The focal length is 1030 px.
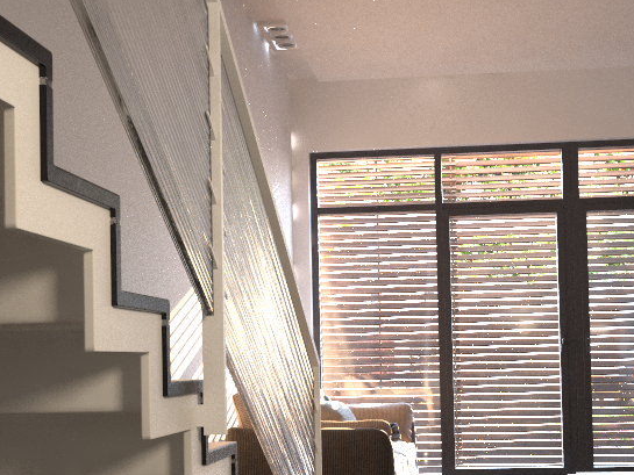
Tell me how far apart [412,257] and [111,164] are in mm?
4904

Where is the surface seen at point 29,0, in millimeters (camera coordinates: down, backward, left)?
(-833, -3783, 1013)

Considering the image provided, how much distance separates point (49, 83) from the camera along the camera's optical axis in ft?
5.20

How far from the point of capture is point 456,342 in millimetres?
8948

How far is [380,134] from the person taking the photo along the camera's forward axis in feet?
29.8

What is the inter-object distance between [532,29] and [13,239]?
247 inches

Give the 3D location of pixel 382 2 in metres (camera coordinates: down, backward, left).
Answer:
(-1.55, -6.97, -0.43)

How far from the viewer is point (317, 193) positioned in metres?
9.21

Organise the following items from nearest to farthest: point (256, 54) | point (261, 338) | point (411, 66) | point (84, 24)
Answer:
point (84, 24), point (261, 338), point (256, 54), point (411, 66)

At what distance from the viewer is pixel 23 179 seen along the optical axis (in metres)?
1.49

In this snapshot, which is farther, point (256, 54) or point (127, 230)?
point (256, 54)

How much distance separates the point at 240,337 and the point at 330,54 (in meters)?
5.76

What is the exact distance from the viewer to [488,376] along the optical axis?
887 centimetres

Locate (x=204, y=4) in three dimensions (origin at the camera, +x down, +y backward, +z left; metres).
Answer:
(-0.52, -2.36, 0.25)

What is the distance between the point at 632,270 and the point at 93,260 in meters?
7.70

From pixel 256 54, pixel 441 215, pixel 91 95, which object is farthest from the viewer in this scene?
pixel 441 215

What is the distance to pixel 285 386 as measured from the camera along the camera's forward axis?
3158 mm

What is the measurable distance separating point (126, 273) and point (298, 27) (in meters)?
3.33

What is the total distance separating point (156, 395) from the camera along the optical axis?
6.72 ft

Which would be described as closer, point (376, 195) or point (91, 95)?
point (91, 95)

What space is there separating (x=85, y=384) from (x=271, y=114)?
6.35m

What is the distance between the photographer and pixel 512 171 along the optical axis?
29.7 feet

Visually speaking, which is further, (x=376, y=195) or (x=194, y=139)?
(x=376, y=195)
